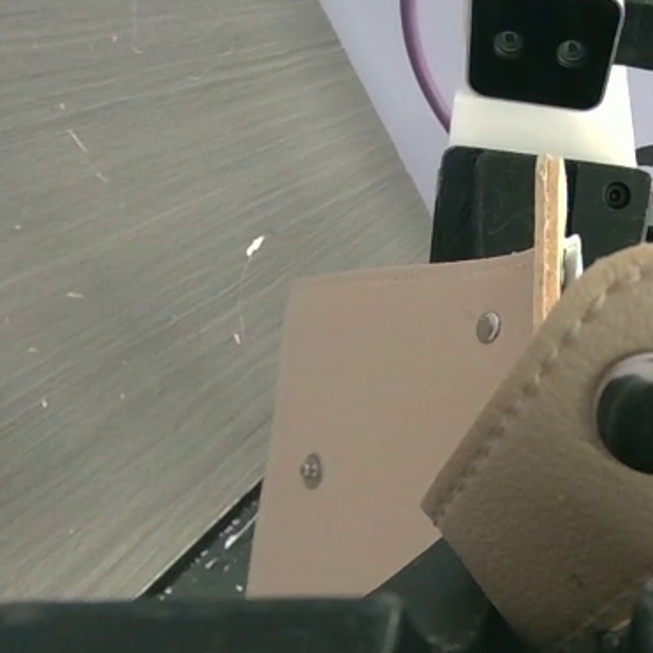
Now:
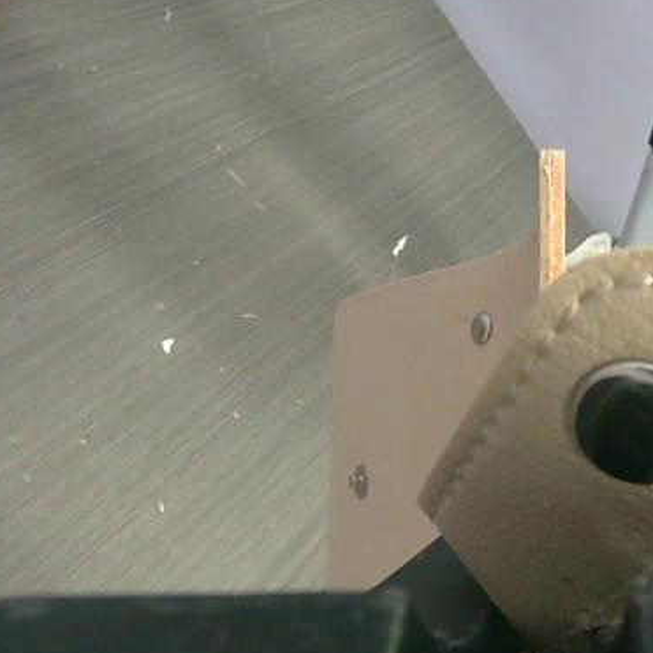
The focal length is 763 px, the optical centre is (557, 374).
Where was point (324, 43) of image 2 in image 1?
[198, 21]
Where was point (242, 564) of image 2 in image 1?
[28, 572]
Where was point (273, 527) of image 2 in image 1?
[72, 532]
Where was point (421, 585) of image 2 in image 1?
on the gripper
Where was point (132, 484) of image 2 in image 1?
out of view
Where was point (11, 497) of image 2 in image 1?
out of view
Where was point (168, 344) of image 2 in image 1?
out of view
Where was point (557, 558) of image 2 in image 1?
on the gripper
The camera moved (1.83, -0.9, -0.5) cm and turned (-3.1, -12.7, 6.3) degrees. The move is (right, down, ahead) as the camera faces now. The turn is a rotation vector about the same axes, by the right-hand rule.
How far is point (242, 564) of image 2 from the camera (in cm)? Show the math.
Same point in image 1: (28, 572)
Lens distortion: too large to triangulate
Depth by eye ≈ 48.1 cm
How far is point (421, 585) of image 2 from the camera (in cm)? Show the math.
Same point in image 1: it moves with the camera, so can't triangulate
Depth by eye ≈ 8.1 cm
